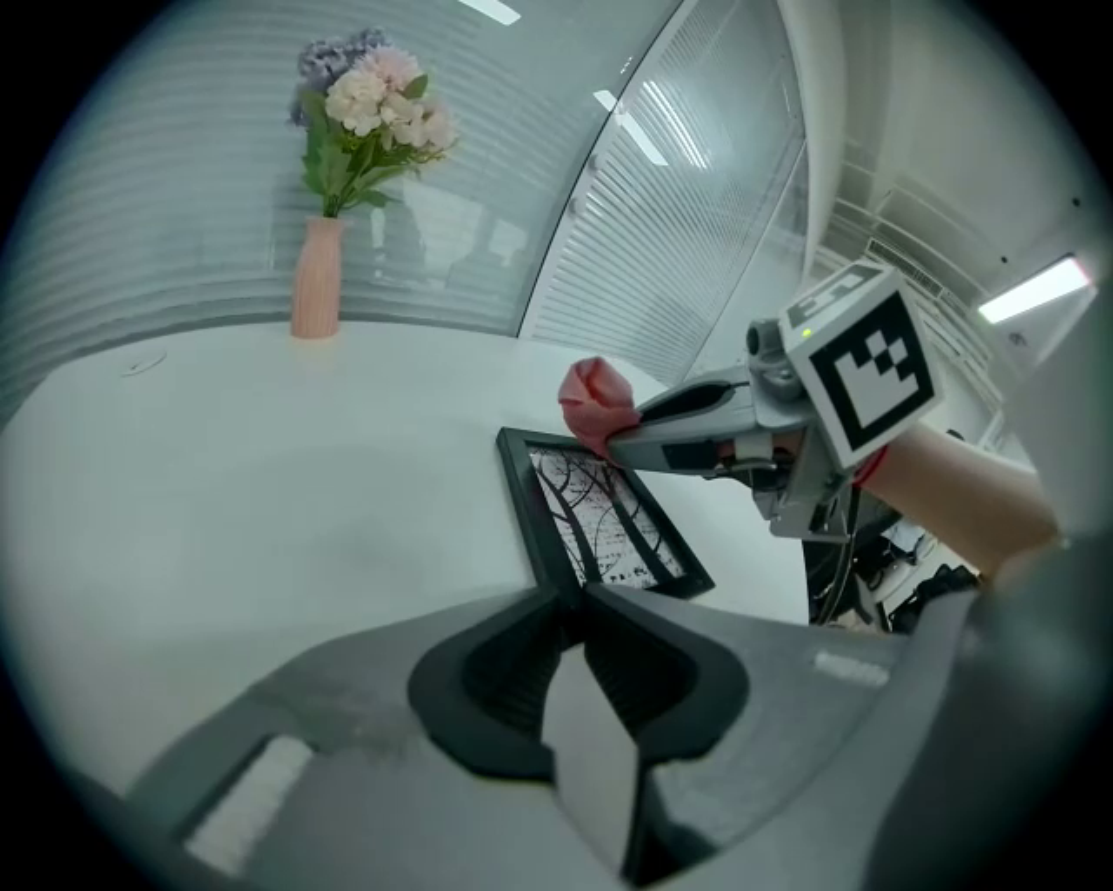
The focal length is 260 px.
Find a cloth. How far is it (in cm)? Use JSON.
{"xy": [595, 401], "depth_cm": 17.5}
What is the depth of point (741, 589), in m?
0.17
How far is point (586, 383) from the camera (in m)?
0.18
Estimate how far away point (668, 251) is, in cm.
56.4
